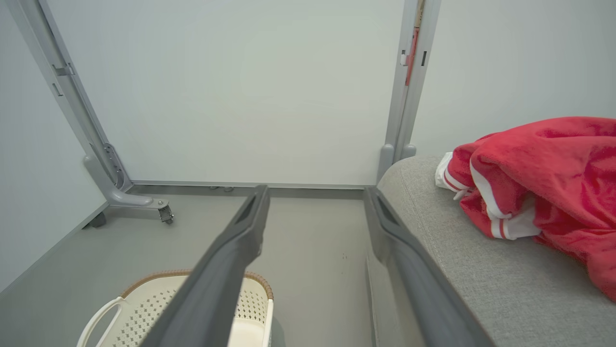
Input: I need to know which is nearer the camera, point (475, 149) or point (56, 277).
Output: point (475, 149)
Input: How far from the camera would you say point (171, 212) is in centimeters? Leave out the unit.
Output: 79.8
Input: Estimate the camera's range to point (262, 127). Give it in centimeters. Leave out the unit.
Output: 74.4
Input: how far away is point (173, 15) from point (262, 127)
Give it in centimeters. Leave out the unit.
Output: 37.2
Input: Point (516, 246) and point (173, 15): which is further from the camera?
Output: point (173, 15)
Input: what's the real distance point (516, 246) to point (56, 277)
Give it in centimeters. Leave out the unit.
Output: 104.9
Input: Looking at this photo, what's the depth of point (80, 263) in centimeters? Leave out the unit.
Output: 67.5
